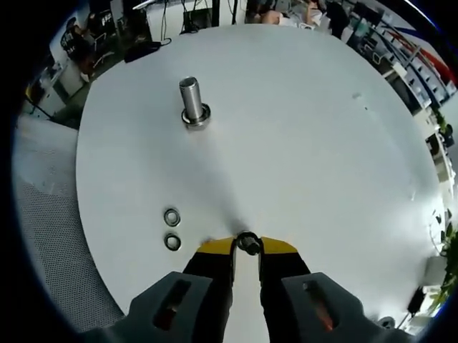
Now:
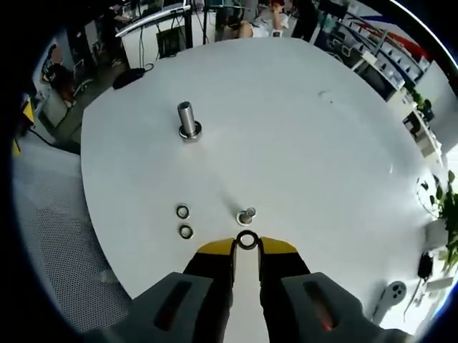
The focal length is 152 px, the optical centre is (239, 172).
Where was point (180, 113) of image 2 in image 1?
[183, 91]
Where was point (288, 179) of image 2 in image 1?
[309, 194]
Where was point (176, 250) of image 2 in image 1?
[160, 259]
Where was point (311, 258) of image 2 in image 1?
hidden
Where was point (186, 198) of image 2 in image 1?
[179, 201]
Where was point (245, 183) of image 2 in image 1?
[255, 193]
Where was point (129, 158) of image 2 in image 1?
[123, 141]
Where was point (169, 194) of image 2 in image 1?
[159, 191]
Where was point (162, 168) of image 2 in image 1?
[156, 159]
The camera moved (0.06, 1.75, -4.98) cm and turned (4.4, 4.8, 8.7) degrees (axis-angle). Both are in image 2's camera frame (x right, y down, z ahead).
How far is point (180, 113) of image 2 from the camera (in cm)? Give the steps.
Match in image 1: (183, 91)
Lens distortion: too large to triangulate
Depth ≈ 17.4 cm
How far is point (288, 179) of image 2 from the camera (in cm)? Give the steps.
Match in image 1: (309, 194)
Lens distortion: too large to triangulate
Depth ≈ 21.8 cm
